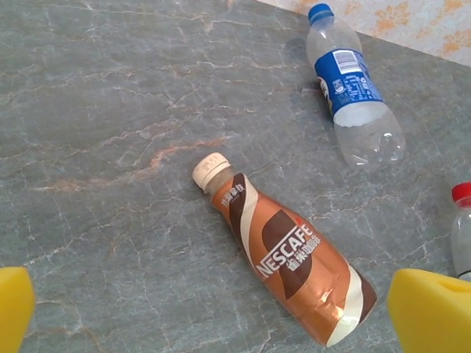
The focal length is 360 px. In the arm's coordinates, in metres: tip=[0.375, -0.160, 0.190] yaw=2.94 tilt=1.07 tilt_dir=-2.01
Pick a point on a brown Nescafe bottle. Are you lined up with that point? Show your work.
Brown Nescafe bottle: pixel (287, 251)
Where the gripper would land if lowered vertically: (106, 344)
Error right in the picture ≈ 0.110 m
Error up in the picture ≈ 0.057 m
Picture right, in the arm's axes = (cos(yaw), sin(yaw)) = (cos(2.94), sin(2.94)) = (-0.980, 0.200)
Picture up, in the arm's axes = (-sin(yaw), cos(yaw)) = (-0.200, -0.980)
Move = error right × picture right + error up × picture up = 0.110 × (-0.980, 0.200) + 0.057 × (-0.200, -0.980) = (-0.119, -0.034) m
Goal = tip + move = (0.375, -0.160) + (-0.119, -0.034) = (0.256, -0.194) m
Length of the move = √((-0.119)² + (-0.034)²) = 0.124 m
Lined up (within 0.02 m)? 0.124 ≥ 0.02, so no
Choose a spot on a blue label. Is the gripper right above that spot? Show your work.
Blue label: pixel (351, 98)
Where the gripper would land if lowered vertically: (106, 344)
Error right in the picture ≈ 0.215 m
Error up in the picture ≈ 0.235 m
Picture right, in the arm's axes = (cos(yaw), sin(yaw)) = (cos(2.94), sin(2.94)) = (-0.980, 0.200)
Picture up, in the arm's axes = (-sin(yaw), cos(yaw)) = (-0.200, -0.980)
Move = error right × picture right + error up × picture up = 0.215 × (-0.980, 0.200) + 0.235 × (-0.200, -0.980) = (-0.258, -0.187) m
Goal = tip + move = (0.375, -0.160) + (-0.258, -0.187) = (0.117, -0.347) m
Length of the move = √((-0.258)² + (-0.187)²) = 0.319 m
Lined up (within 0.02 m)? 0.319 ≥ 0.02, so no
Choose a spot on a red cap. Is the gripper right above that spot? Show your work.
Red cap: pixel (469, 192)
Where the gripper would land if lowered vertically: (106, 344)
Error right in the picture ≈ 0.358 m
Error up in the picture ≈ 0.152 m
Picture right, in the arm's axes = (cos(yaw), sin(yaw)) = (cos(2.94), sin(2.94)) = (-0.980, 0.200)
Picture up, in the arm's axes = (-sin(yaw), cos(yaw)) = (-0.200, -0.980)
Move = error right × picture right + error up × picture up = 0.358 × (-0.980, 0.200) + 0.152 × (-0.200, -0.980) = (-0.381, -0.077) m
Goal = tip + move = (0.375, -0.160) + (-0.381, -0.077) = (-0.006, -0.237) m
Length of the move = √((-0.381)² + (-0.077)²) = 0.389 m
Lined up (within 0.02 m)? 0.389 ≥ 0.02, so no
